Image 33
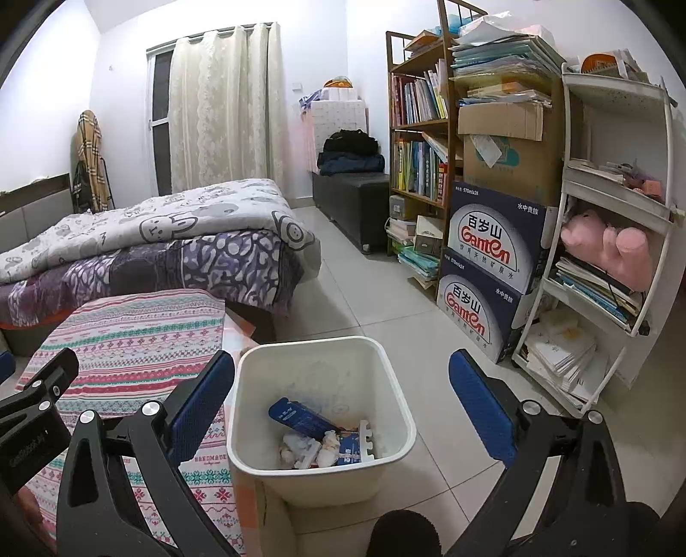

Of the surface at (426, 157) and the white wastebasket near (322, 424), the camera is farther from the surface at (426, 157).
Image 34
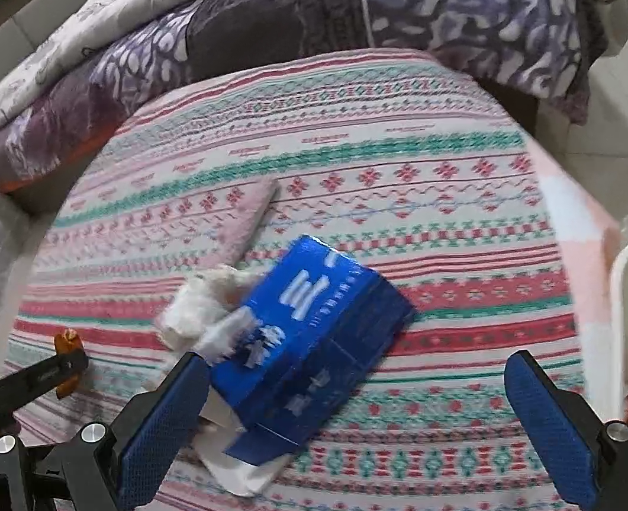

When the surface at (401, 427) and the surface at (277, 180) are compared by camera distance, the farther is the surface at (277, 180).
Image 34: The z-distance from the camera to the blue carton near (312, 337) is 6.9 inches.
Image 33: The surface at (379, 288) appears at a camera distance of 43.0 inches.
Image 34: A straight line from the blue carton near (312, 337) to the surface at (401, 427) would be 2.6 inches long.
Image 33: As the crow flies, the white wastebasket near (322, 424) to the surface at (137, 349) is 15.0 inches.
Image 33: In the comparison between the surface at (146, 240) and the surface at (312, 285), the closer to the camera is the surface at (146, 240).
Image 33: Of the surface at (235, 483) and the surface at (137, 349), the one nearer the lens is the surface at (235, 483).
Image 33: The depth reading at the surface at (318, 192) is 86.3 inches.
